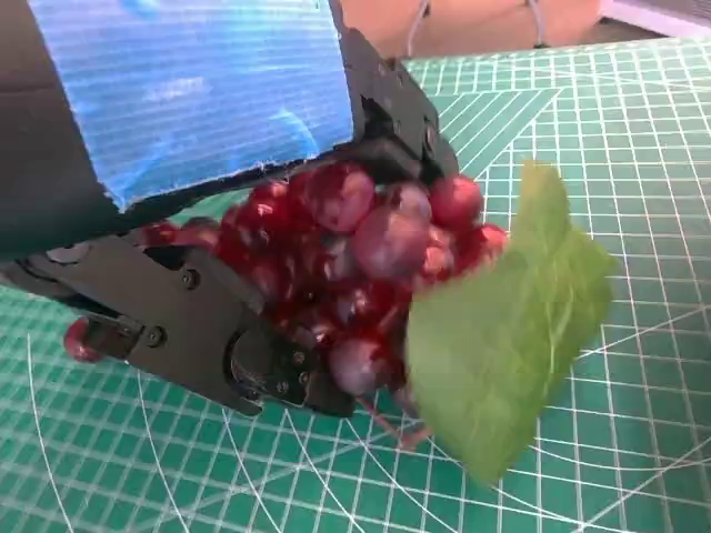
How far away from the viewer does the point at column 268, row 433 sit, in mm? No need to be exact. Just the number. 136
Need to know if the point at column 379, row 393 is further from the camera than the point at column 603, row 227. no
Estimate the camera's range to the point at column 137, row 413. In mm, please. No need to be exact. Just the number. 150
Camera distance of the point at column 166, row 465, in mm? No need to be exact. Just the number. 136
